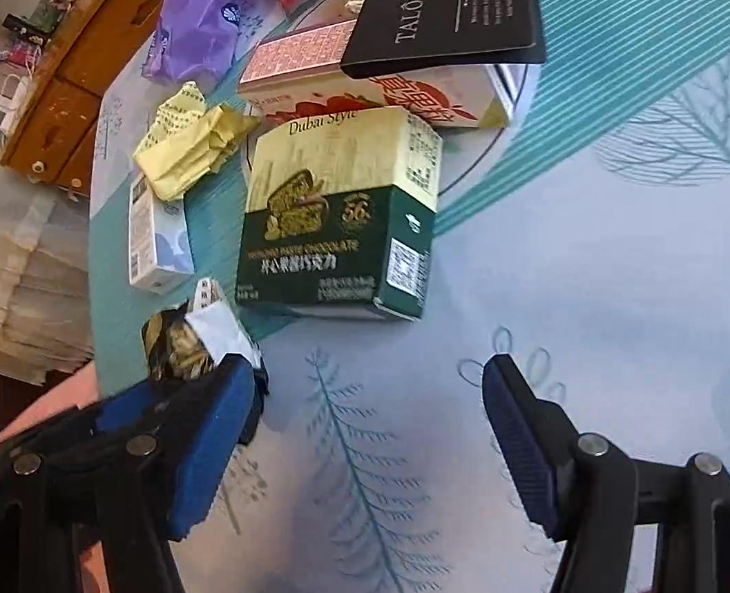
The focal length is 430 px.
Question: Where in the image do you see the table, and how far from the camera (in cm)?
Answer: x=657, y=294, 12.2 cm

